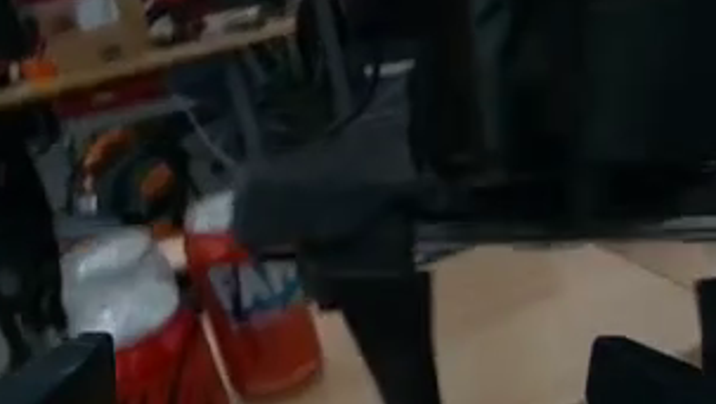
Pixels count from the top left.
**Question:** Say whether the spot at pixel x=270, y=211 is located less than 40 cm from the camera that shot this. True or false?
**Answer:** True

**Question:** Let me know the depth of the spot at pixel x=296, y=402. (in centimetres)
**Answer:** The depth is 46.9 cm.

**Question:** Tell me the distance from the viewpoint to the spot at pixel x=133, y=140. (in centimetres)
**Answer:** It's roughly 236.2 cm from the lens.

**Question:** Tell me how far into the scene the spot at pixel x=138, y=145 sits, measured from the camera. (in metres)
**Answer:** Approximately 2.339 m.

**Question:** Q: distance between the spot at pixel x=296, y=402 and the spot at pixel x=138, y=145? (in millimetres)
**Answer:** About 2001 mm apart.

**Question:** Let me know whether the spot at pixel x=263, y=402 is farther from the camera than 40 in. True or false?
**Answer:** False

